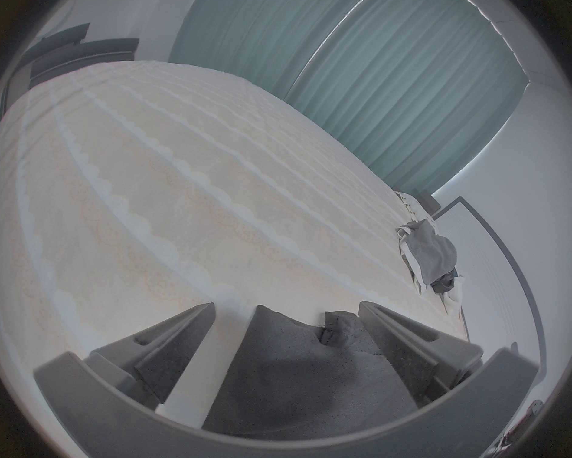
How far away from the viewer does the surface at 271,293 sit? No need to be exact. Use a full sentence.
The estimated depth of the surface at 271,293 from the camera is 121 mm.

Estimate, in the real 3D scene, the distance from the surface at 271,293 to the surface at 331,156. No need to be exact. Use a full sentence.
The straight-line distance between the surface at 271,293 and the surface at 331,156 is 525 mm.

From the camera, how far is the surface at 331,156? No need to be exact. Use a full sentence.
The z-distance from the camera to the surface at 331,156 is 511 mm.

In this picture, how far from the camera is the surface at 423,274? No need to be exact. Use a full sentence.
The depth of the surface at 423,274 is 313 mm.

